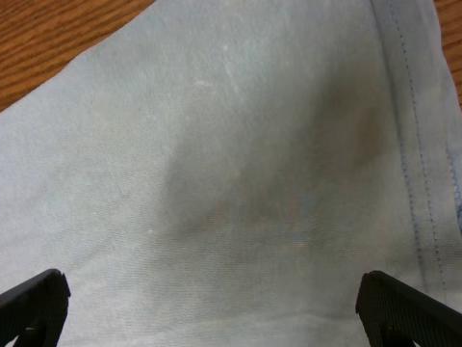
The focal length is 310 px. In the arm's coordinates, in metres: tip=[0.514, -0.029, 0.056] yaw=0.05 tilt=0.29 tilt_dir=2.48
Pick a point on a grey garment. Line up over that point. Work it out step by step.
Grey garment: at (222, 170)
Spot straight below the gripper: (240, 216)
Error right in the picture ≈ -0.009 m
Error up in the picture ≈ 0.022 m
Picture right, in the arm's axes = (cos(yaw), sin(yaw)) = (cos(0.05), sin(0.05)) = (0.999, 0.050)
Picture up, in the arm's axes = (-sin(yaw), cos(yaw)) = (-0.050, 0.999)
Move = error right × picture right + error up × picture up = -0.009 × (0.999, 0.050) + 0.022 × (-0.050, 0.999) = (-0.010, 0.022) m
Goal = tip + move = (0.514, -0.029) + (-0.010, 0.022) = (0.504, -0.007) m
Length of the move = √((-0.010)² + 0.022²) = 0.024 m
Lined up already (within 0.02 m)? 0.024 ≥ 0.02, so no
